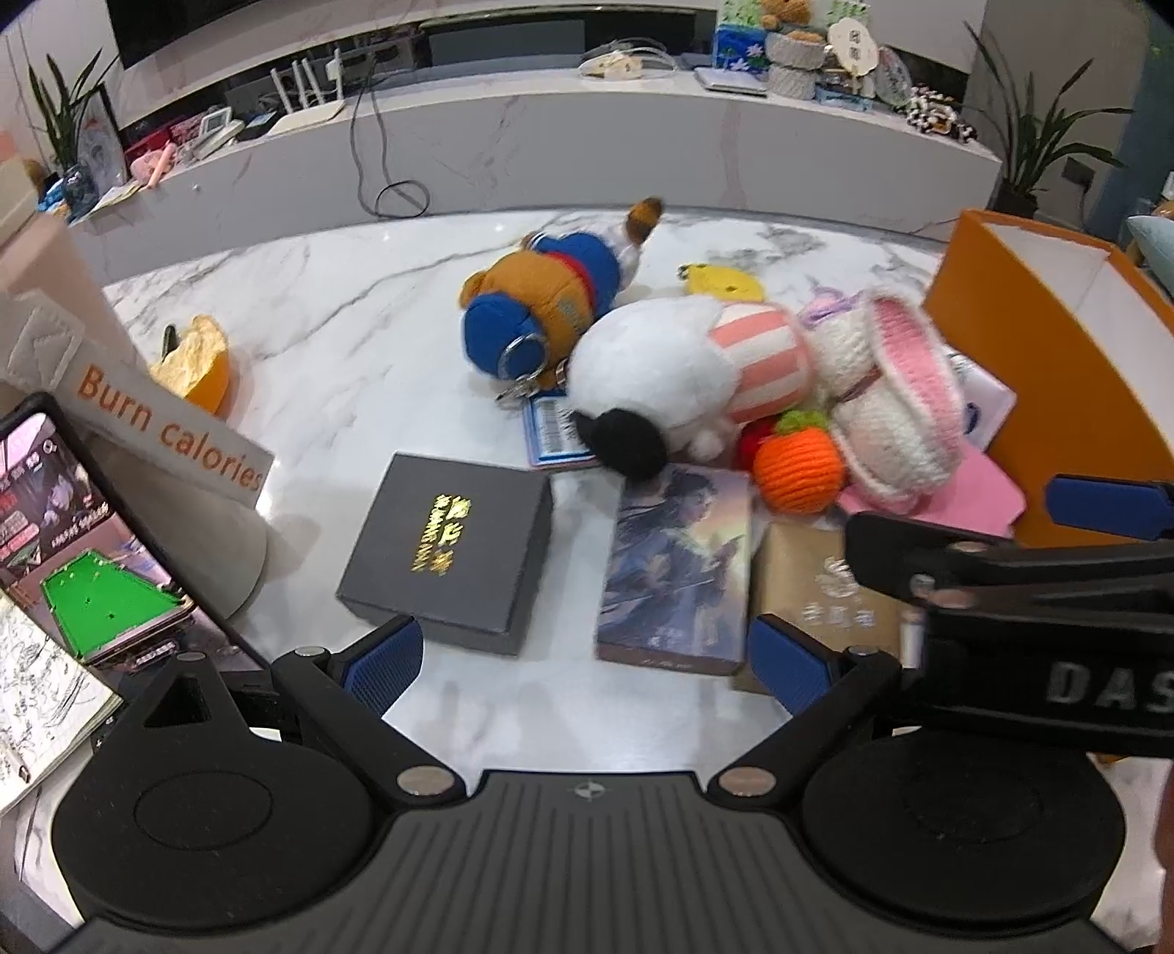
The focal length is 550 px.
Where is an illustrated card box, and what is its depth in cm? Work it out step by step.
Pixel: (679, 568)
Endpoints: (610, 558), (748, 576)
Span in pixels = sqrt((748 - 610)**2 + (576 - 558)**2) = 139 px
True span ~ 5.7 cm
Depth = focal length * true span / span in pixels = 550 * 5.7 / 139 = 22.6 cm
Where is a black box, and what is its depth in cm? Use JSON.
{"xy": [450, 548], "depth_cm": 21.1}
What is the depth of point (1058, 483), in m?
0.147
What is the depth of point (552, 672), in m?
0.217
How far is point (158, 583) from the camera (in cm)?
14.6
